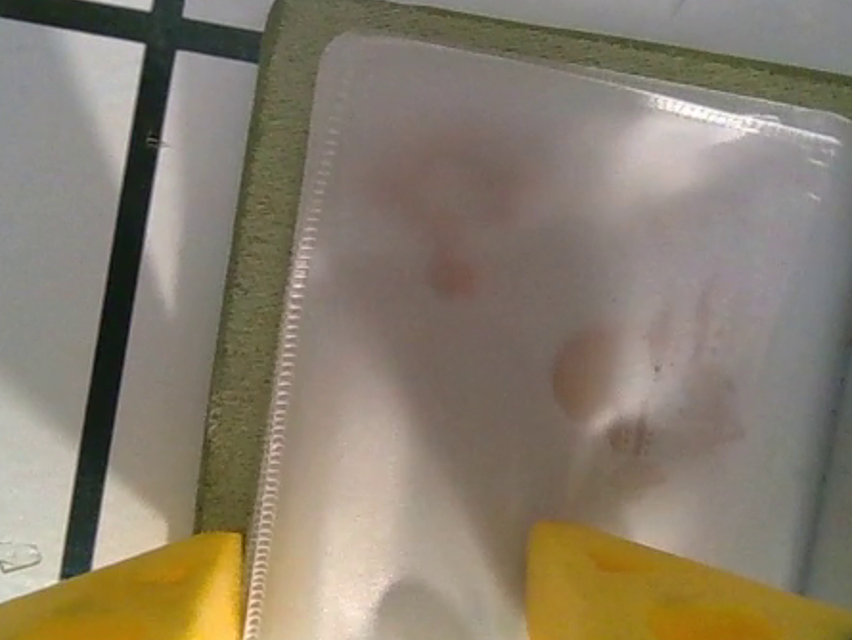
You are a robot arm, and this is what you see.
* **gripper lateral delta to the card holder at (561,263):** 21 millimetres right
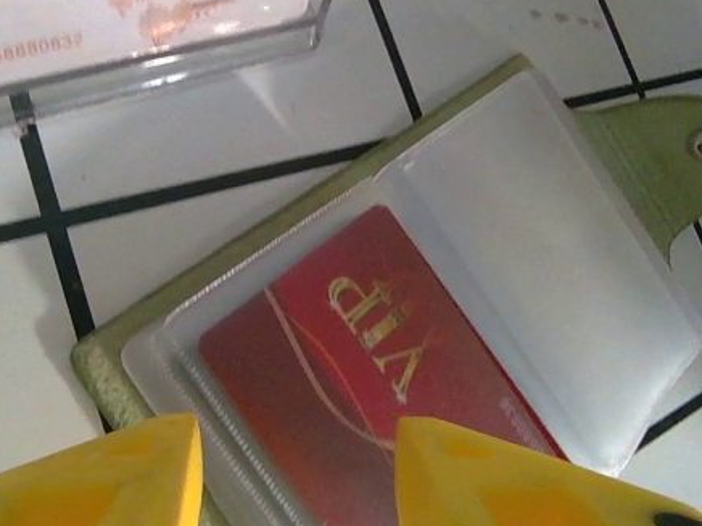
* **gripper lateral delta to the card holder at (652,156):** 118 millimetres right
